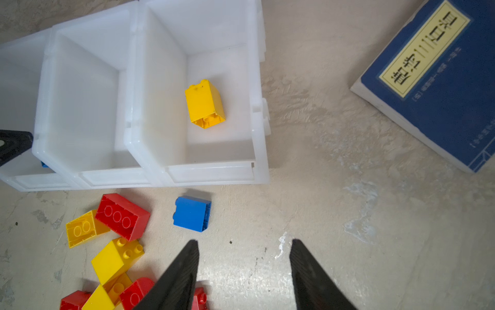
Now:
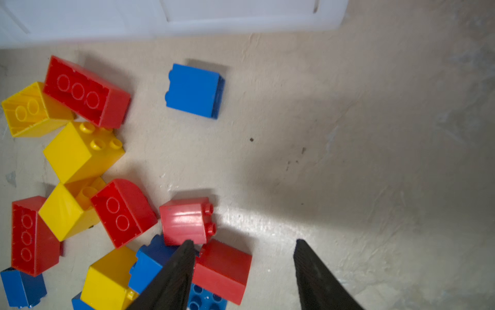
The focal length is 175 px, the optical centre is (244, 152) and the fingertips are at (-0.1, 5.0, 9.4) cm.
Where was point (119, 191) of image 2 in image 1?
[140, 289]
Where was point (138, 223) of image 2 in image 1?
out of view
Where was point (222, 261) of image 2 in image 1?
out of view
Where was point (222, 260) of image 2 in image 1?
out of view
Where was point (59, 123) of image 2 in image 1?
[101, 235]
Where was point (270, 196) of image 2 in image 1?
[246, 285]
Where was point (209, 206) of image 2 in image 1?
[203, 296]
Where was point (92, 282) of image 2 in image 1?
out of view
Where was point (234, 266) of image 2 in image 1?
out of view
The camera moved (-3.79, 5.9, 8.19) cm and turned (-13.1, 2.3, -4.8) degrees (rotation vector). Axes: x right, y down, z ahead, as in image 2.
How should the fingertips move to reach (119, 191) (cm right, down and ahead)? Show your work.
Match in image 1: (140, 289)
Lens distortion: small, but non-square pixels can throw off triangulation
Estimated depth ≈ 14.3 cm
Right of the camera ≈ -10.3 cm
Down from the camera ≈ 3.0 cm
From the fingertips = (right, down, depth) - fingertips = (-10.3, 3.0, 14.3) - (-0.1, 5.0, 9.4) = (-10.2, -2.0, 4.9) cm
Between the fingers? no
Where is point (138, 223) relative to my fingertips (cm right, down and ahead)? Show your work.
Match in image 1: out of view, so can't triangulate
Estimated depth ≈ 14.3 cm
Right of the camera ≈ -8.7 cm
Down from the camera ≈ 5.4 cm
From the fingertips = (right, down, depth) - fingertips = (-8.7, 5.4, 14.3) - (-0.1, 5.0, 9.4) = (-8.6, 0.4, 4.9) cm
Between the fingers? no
